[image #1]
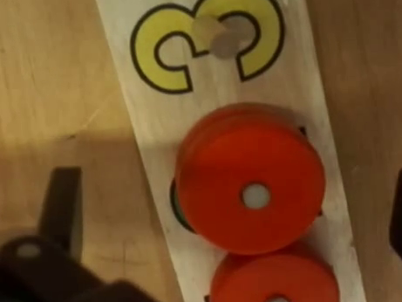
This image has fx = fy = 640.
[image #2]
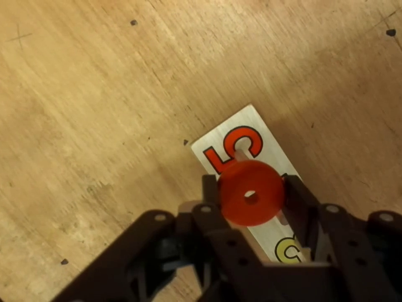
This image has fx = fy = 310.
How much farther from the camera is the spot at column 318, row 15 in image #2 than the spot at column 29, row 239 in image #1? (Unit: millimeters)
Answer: 99
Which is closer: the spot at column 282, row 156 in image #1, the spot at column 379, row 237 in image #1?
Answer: spot at column 282, row 156 in image #1
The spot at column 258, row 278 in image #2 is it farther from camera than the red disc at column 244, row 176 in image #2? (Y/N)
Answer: N
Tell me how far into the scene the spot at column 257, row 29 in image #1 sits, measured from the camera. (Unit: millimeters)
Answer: 183
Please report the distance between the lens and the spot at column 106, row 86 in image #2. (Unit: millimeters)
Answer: 226
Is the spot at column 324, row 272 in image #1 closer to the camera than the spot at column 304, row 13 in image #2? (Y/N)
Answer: Y
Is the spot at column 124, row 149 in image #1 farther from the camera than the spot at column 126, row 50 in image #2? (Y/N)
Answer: N
